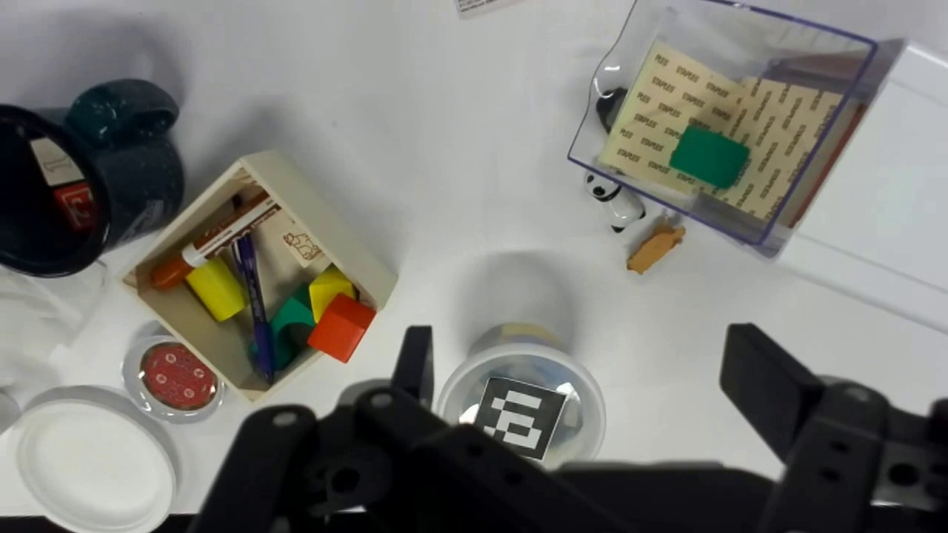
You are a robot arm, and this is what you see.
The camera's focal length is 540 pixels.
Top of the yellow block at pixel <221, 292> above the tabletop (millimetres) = 34
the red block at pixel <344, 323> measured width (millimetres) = 29
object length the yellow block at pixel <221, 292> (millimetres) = 43
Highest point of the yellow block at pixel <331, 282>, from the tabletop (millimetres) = 66
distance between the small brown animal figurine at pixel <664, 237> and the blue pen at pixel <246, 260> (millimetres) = 314
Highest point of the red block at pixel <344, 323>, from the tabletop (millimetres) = 96
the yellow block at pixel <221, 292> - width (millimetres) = 30
